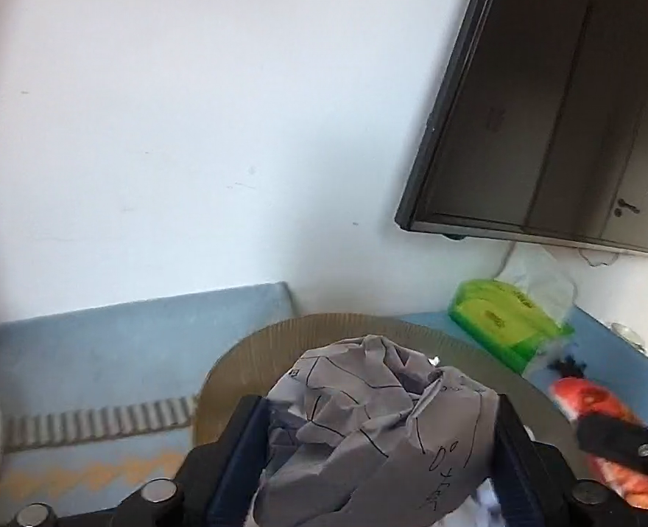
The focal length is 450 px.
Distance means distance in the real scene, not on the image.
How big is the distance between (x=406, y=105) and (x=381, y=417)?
0.351 m

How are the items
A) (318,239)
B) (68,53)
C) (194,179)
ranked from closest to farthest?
(68,53)
(194,179)
(318,239)

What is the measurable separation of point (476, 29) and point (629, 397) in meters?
0.460

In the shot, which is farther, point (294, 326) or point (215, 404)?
point (294, 326)

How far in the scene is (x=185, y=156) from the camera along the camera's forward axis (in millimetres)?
322

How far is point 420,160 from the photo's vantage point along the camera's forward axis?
1.029 feet

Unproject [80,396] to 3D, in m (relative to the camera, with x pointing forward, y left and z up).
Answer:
(0.291, 0.183, -0.095)

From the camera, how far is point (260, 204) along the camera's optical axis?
37.6 centimetres

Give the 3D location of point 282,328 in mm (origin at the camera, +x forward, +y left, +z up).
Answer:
(322, 30, -46)

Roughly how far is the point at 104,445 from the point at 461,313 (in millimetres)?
442

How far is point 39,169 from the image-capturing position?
267 mm

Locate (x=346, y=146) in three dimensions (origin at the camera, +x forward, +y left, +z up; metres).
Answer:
(0.387, -0.018, 0.102)

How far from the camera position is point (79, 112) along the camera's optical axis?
26.5 cm

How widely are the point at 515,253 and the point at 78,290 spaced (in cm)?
50.7

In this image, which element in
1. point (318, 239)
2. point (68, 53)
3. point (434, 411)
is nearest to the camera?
point (434, 411)

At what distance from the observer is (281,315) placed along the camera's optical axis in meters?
0.412

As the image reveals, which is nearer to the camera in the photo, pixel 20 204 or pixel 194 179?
pixel 20 204

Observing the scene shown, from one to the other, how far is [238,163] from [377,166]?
0.136 m

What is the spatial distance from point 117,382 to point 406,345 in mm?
231

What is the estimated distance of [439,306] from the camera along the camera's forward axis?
577mm

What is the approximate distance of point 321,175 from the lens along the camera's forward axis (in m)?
0.391

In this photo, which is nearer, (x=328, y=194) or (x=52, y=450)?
(x=52, y=450)

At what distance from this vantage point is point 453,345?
35.9 cm
